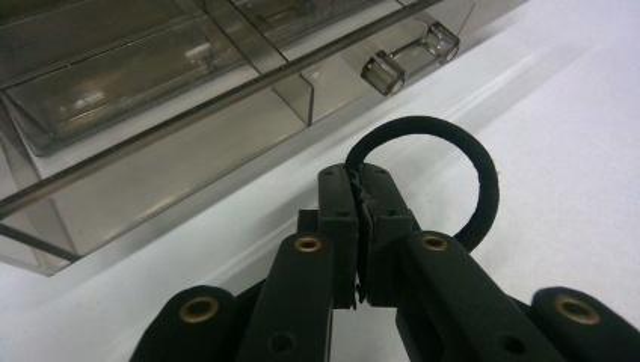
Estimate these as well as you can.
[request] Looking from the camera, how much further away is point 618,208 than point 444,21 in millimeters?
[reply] Along the viewing axis, point 618,208 lies beyond point 444,21 by 23 mm.
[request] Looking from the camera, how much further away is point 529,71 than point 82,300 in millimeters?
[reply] Along the viewing axis, point 529,71 lies beyond point 82,300 by 65 mm.
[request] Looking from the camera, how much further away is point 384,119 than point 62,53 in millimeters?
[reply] Along the viewing axis, point 384,119 lies beyond point 62,53 by 42 mm.
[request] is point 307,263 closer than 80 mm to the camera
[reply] Yes
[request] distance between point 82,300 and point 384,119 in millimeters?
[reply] Going straight from point 82,300 to point 384,119 covers 134 mm.
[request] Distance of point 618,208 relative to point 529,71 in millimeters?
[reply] The Euclidean distance from point 529,71 to point 618,208 measures 80 mm.
